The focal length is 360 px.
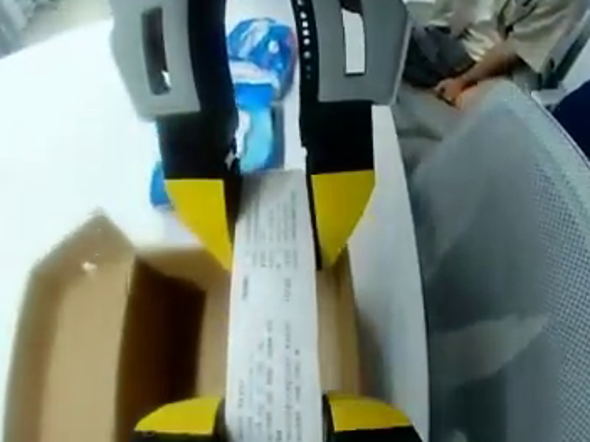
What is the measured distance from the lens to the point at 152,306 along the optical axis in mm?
253

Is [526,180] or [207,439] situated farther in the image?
[526,180]

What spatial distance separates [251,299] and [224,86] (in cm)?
7.2

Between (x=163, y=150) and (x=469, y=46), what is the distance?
1.068m

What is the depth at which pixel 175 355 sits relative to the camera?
0.276 m

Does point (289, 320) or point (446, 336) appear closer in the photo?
point (289, 320)

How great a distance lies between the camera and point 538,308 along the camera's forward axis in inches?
8.71

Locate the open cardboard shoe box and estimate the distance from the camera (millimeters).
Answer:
(86,345), 233 millimeters

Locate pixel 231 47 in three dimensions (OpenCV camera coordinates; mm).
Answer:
(-83, -236, 436)

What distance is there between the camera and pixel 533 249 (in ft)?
0.777

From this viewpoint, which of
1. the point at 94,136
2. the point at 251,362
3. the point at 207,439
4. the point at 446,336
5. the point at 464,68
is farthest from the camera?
the point at 464,68

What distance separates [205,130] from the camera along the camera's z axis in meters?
0.107

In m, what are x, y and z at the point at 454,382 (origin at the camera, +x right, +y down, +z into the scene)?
(0.146, 0.142, 0.273)

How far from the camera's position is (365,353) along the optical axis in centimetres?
28.4

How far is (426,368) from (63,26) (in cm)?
367.1

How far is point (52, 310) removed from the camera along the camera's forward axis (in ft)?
0.957

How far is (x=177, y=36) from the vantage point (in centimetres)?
9.0

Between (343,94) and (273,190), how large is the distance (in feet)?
0.164
